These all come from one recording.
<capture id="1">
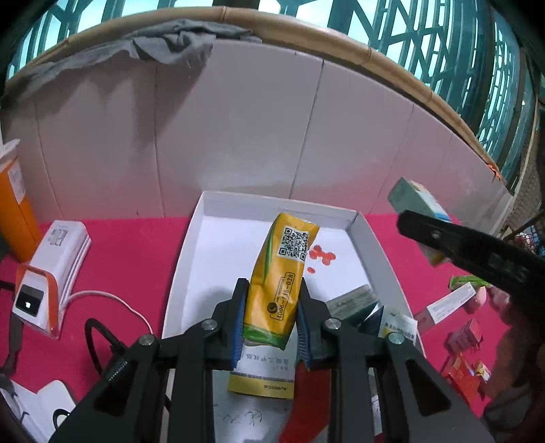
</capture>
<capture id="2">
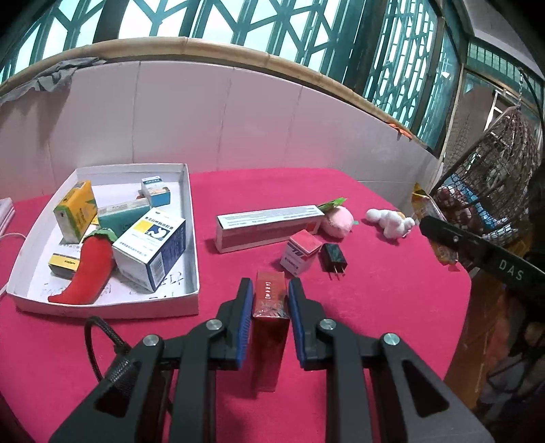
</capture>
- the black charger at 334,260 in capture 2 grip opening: 36mm.
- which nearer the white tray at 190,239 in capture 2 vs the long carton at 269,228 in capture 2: The white tray.
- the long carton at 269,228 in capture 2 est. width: 51mm.
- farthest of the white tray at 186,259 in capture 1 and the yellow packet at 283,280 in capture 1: The white tray.
